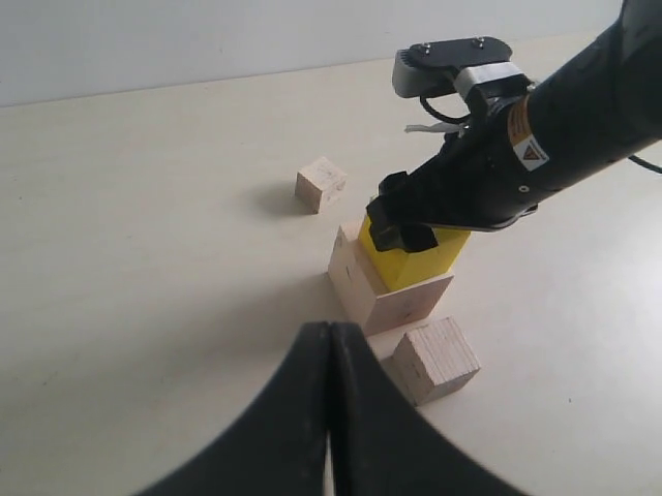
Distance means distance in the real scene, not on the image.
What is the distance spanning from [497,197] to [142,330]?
0.33 metres

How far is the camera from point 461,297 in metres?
0.53

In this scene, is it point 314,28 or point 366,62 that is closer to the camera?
point 314,28

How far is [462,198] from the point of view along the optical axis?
32.2 cm

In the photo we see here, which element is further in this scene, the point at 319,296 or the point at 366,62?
the point at 366,62

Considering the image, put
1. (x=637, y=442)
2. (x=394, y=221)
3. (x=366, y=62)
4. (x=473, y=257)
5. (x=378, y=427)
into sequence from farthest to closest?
(x=366, y=62) → (x=473, y=257) → (x=637, y=442) → (x=394, y=221) → (x=378, y=427)

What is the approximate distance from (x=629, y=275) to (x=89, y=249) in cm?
57.8

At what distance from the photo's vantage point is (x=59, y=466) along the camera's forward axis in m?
0.38

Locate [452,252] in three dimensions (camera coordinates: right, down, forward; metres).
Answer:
(0.100, 0.022, 0.415)

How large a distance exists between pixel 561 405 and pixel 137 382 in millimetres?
375

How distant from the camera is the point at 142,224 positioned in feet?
1.73

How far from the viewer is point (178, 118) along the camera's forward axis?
63.4cm

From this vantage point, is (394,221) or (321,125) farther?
(321,125)

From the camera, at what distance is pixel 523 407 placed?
462 mm

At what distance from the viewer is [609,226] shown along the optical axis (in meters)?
0.62

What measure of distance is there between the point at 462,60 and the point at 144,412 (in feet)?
1.19

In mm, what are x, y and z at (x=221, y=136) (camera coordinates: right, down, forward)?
(-132, -109, 626)

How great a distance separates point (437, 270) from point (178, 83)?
440 mm

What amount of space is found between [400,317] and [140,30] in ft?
1.45

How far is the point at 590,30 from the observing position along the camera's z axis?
935 mm

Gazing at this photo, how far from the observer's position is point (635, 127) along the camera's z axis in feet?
0.75

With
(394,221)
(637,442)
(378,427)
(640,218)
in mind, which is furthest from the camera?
(640,218)

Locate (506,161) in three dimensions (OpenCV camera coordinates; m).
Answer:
(0.100, -0.036, 0.289)
